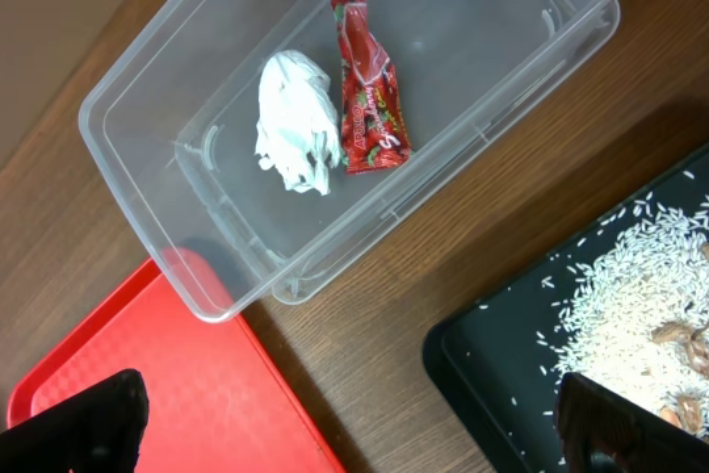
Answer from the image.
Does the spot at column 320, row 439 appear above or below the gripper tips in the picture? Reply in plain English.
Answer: In the picture, the spot at column 320, row 439 is below the gripper tips.
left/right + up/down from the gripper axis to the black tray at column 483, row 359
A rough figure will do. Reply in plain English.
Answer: It's 9 cm right and 14 cm down in the gripper's frame.
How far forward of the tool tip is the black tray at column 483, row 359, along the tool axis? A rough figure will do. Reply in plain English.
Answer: 17 cm along the approach axis.
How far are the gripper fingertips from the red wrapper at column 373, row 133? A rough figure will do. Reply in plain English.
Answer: Roughly 24 cm.
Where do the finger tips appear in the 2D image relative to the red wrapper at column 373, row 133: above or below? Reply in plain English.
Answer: In the 2D image, the finger tips are below the red wrapper at column 373, row 133.
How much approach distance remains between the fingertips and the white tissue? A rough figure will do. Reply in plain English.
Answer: 25 cm in the pointing direction.
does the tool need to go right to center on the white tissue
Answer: No.
